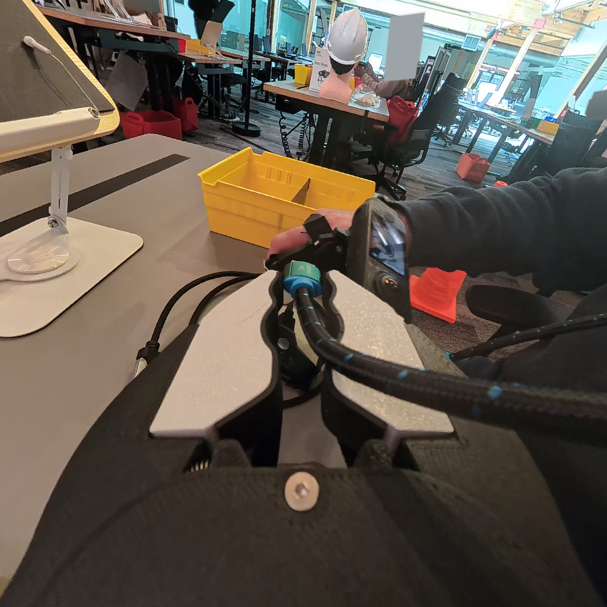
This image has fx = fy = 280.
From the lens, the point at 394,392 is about 2.4 inches away.
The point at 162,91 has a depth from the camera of 110.6 inches.
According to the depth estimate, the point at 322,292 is 5.1 inches from the camera.
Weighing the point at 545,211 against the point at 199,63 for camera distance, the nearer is the point at 545,211.
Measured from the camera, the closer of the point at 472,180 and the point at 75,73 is the point at 75,73.
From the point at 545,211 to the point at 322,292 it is 14.9 inches.
